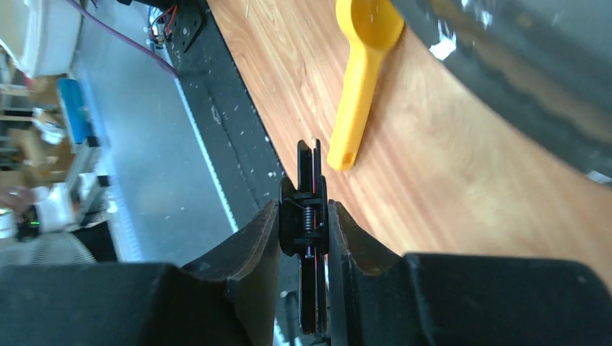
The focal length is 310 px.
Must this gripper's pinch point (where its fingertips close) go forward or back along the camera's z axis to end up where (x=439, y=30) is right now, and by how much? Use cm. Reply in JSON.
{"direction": "forward", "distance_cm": 2.6}

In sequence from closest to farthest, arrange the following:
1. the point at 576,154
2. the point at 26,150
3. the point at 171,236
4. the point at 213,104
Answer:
the point at 576,154 → the point at 213,104 → the point at 171,236 → the point at 26,150

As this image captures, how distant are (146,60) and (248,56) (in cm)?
27.3

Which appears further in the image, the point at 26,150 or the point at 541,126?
the point at 26,150

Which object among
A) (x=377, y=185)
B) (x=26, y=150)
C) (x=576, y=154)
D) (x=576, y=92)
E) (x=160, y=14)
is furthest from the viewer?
(x=26, y=150)

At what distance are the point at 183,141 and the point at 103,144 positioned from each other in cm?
37.0

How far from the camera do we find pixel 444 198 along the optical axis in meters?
0.26

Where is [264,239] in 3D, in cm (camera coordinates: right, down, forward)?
(-1.2, 2.1, 9.6)

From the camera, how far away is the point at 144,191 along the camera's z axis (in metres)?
0.61

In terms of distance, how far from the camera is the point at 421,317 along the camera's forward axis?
0.04m

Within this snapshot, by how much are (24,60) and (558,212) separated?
1086 millimetres

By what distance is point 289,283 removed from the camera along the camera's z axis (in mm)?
372

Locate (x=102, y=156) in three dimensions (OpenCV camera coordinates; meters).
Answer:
(-0.488, -0.036, 0.749)

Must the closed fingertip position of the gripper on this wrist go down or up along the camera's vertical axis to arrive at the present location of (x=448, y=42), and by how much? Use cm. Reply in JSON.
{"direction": "up", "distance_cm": 9.1}

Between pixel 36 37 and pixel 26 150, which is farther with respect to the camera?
pixel 26 150

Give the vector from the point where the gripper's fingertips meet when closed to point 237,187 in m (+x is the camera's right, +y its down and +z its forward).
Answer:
(-0.083, 0.003, 0.274)

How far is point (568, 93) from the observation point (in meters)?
0.20

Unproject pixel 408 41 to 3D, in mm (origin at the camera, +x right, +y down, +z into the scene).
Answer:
(91, -112, 265)

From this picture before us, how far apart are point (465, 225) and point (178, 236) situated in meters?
0.46

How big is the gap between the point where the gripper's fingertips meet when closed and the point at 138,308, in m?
0.12

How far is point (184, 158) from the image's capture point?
50.6 cm

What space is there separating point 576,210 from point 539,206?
1.9 centimetres

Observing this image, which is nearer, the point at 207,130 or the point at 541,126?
the point at 541,126

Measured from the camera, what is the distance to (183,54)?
480mm

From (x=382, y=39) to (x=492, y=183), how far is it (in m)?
0.14

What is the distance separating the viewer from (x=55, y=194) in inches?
34.14

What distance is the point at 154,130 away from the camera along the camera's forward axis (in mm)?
567
